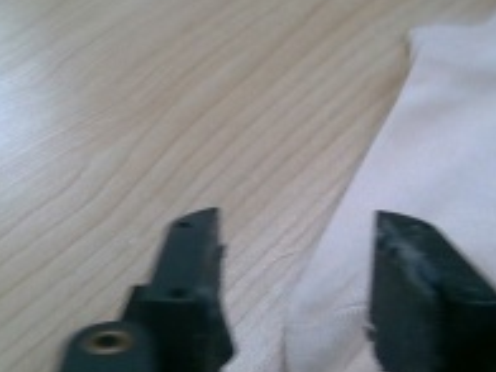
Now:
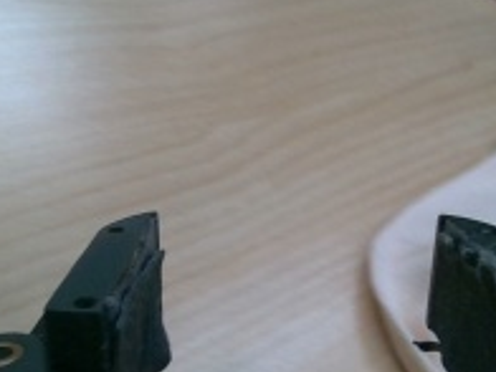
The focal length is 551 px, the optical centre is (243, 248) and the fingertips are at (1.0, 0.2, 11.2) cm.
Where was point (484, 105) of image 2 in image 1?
[387, 12]
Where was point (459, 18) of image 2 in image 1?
out of view
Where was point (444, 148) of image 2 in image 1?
[349, 82]
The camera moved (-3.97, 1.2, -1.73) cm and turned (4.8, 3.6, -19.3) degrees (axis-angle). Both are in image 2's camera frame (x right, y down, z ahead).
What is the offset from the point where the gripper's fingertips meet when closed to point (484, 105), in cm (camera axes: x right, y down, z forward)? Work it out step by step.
Match in image 1: (387, 12)
Lens distortion: small
Corrected for the turn = (387, 12) rotated by (-4.8, -3.6, 19.3) degrees = (407, 119)
Disparity in x = 407 − 484 = -77 px
Pixels from centre = 407 − 243 = 164 px
Depth = (focal length × move right − pixels from centre × move ahead) ÷ disparity = (551 × (-3.97) − 164 × (-1.73)) ÷ (-77) = (-2187.47 − (-283.72)) ÷ (-77) = -1903.75 ÷ (-77) = 24.7 cm
Right of the camera = (x − centre x) × depth ÷ focal length = (484 − 243) × 24.7 ÷ 551 = 10.8 cm
Down from the camera = (y − centre y) × depth ÷ focal length = (105 − 248) × 24.7 ÷ 551 = -6.4 cm
From the fingertips = (right, down, depth) − fingertips = (10.8, -6.4, 24.7) − (1.0, 0.2, 11.2) = (9.8, -6.6, 13.5) cm
Between the fingers? no
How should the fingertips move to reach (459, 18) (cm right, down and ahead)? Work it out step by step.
Match in image 1: out of view, so can't triangulate
Depth by eye ≈ 30.4 cm
Right of the camera = (x − centre x) × depth ÷ focal length = (459 − 243) × 30.4 ÷ 551 = 11.9 cm
Down from the camera = (y − centre y) × depth ÷ focal length = (18 − 248) × 30.4 ÷ 551 = -12.7 cm
From the fingertips = (right, down, depth) − fingertips = (11.9, -12.7, 30.4) − (1.0, 0.2, 11.2) = (10.9, -12.9, 19.2) cm
Between the fingers? no
